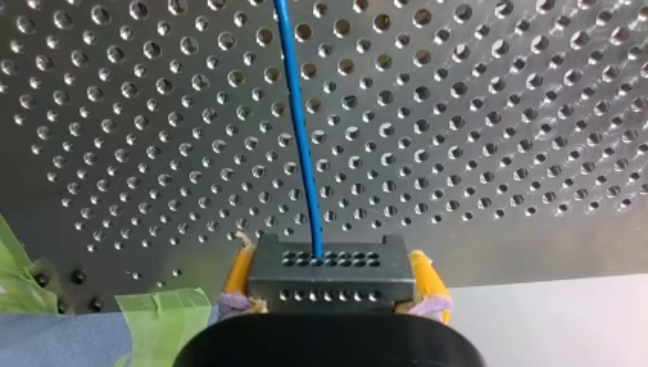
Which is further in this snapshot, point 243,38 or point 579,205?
point 579,205

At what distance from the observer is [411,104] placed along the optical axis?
0.26 metres

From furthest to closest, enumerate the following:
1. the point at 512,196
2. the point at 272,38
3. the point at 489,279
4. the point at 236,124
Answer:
the point at 489,279 > the point at 512,196 > the point at 236,124 > the point at 272,38

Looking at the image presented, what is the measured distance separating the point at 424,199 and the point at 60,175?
0.23 metres

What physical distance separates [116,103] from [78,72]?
24 mm

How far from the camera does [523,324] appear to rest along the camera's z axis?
0.39 meters

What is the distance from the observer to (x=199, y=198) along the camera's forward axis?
0.30 meters

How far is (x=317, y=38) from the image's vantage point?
237 mm

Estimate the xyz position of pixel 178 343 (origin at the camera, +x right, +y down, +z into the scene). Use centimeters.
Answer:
(-11.5, 11.4, 35.9)

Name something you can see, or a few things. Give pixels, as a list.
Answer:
- blue cable [298,130]
- dark connector block [329,274]

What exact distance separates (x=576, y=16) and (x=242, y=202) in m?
0.21

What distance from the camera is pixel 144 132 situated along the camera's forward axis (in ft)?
0.89

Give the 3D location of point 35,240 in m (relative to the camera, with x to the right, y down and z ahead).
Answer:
(-0.202, 0.031, 0.322)

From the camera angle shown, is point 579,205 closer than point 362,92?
No

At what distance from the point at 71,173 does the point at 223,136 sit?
0.336 feet

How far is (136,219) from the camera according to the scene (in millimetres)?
313

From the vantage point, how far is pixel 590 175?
28.5 centimetres

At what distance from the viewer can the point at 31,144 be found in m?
0.28
